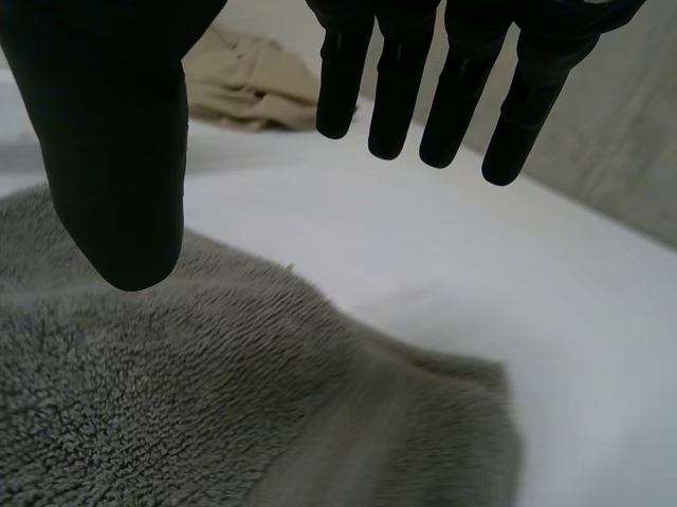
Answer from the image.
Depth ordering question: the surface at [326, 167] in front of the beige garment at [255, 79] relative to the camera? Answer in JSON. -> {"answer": true}
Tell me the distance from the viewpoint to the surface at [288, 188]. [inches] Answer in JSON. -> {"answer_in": 15.9}
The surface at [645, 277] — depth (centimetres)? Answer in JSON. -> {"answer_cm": 39.5}
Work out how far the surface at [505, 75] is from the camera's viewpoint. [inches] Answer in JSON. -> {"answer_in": 23.5}
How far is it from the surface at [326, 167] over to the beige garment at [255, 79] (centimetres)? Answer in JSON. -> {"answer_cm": 17.5}
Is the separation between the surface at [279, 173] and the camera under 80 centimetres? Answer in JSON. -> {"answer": true}
